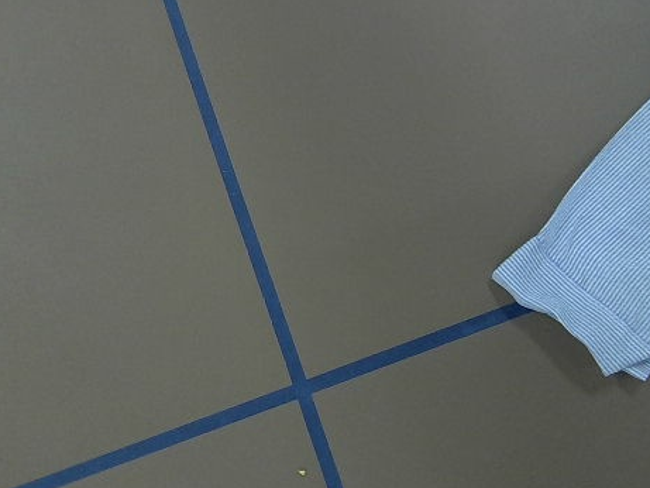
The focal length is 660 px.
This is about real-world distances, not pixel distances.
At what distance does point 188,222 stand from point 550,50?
290mm

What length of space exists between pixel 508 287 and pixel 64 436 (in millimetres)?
317

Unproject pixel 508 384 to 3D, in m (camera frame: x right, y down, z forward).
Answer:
(0.120, 0.092, 0.434)

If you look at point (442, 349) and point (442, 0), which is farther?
point (442, 0)

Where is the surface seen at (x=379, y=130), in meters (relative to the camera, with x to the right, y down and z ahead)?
(0.040, -0.082, 0.470)

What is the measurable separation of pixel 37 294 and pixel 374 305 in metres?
0.241

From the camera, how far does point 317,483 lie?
43.5cm

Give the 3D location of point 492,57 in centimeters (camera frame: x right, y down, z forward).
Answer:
(12.2, -13.6, 47.2)

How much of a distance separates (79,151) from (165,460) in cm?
23.1

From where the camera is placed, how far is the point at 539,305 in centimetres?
42.6

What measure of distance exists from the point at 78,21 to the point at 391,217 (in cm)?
29.0

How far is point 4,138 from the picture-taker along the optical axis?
1.626 feet

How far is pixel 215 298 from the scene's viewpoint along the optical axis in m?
0.460

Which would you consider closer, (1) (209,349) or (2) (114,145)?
(1) (209,349)

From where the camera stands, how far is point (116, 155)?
1.590ft

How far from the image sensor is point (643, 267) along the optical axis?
1.425 ft

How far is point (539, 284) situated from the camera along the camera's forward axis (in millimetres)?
436

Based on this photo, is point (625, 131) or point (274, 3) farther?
point (274, 3)

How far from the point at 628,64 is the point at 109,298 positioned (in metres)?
0.405

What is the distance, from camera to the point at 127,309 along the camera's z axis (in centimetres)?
46.4

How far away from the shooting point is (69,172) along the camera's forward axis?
0.486 m
